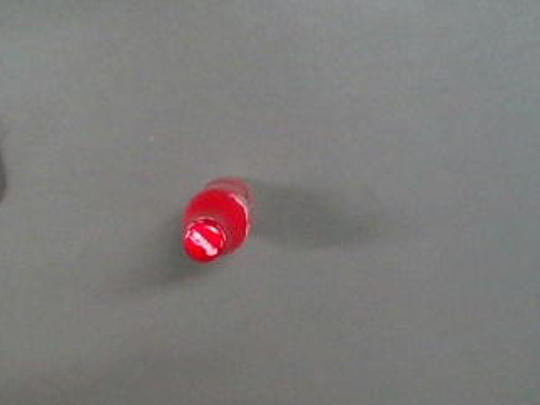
the spot at 397,96 observed depth: 23 inches
the spot at 179,5 to the spot at 356,193 dist: 9 inches
depth to the spot at 223,37: 23 inches
depth reading for the spot at 348,176: 24 inches
the spot at 402,39 range from camera: 23 inches
